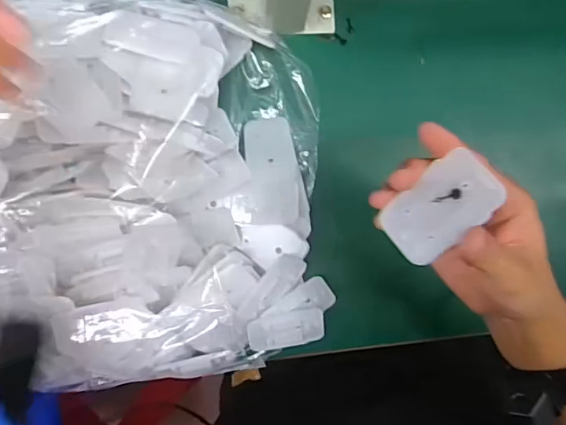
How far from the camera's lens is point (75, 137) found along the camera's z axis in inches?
15.06

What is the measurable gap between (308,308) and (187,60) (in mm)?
237

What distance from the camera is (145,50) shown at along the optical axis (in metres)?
0.37

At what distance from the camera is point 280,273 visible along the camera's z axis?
436mm

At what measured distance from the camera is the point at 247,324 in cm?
44.0

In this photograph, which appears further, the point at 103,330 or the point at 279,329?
the point at 279,329

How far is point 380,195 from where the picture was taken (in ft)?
0.95

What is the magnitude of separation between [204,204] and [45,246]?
0.412 ft

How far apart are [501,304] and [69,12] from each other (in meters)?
0.37

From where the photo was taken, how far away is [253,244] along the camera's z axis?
17.54 inches

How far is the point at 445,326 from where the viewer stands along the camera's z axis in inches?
17.12

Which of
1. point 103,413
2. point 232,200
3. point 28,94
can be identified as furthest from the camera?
point 103,413

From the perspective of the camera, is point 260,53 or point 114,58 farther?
point 260,53

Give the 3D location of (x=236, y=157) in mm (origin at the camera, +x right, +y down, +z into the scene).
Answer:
(-40, -49, 434)

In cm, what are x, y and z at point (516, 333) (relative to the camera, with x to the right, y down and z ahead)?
(17.1, 8.8, 33.9)

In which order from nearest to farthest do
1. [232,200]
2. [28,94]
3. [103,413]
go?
1. [28,94]
2. [232,200]
3. [103,413]

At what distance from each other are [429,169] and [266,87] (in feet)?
0.71

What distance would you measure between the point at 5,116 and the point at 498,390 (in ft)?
1.34

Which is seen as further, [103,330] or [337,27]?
[337,27]

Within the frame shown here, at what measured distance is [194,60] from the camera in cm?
39.2

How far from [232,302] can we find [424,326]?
181 millimetres

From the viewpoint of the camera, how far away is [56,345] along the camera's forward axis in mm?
411

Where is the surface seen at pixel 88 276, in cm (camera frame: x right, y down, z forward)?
(-14.9, 5.0, 39.4)
